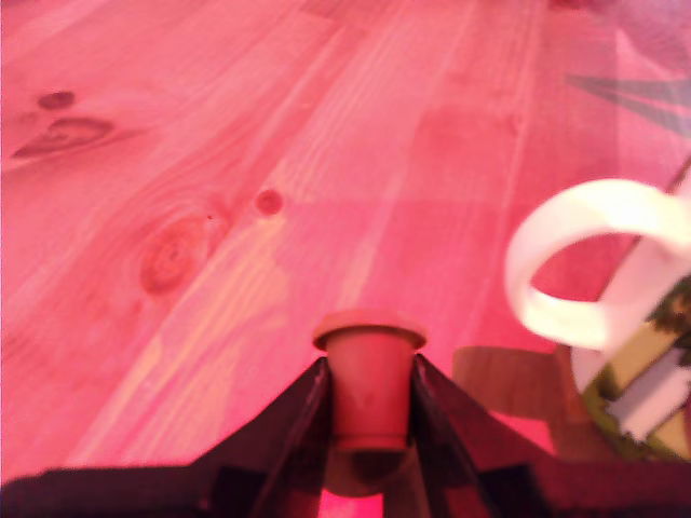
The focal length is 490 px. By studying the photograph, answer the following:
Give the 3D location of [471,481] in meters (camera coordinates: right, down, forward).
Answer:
(0.018, 0.033, 0.074)

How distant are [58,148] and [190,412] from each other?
0.417ft

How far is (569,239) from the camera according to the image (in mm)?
106

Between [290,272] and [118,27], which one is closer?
[290,272]

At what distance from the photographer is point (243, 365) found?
0.475 feet

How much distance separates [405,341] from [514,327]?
0.210 feet

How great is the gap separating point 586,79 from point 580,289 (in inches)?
6.01

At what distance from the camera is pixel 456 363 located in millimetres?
153

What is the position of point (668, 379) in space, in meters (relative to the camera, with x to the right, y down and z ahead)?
(0.074, 0.027, 0.112)

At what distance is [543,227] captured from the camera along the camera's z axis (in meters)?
0.111

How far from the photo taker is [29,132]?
19.8cm

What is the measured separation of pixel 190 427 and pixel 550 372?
108 mm

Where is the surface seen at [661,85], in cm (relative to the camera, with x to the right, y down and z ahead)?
(17.5, -10.0, 27.4)

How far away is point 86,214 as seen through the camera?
0.573 feet

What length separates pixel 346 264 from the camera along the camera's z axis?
17.2 centimetres

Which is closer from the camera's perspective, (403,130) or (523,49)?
(403,130)

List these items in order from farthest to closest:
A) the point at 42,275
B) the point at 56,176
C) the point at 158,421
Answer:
the point at 56,176, the point at 42,275, the point at 158,421

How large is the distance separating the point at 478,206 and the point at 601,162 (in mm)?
72

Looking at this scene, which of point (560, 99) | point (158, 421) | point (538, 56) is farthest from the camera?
point (538, 56)

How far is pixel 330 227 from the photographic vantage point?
183mm

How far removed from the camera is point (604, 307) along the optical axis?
0.135 metres

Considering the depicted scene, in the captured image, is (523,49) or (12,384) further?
(523,49)
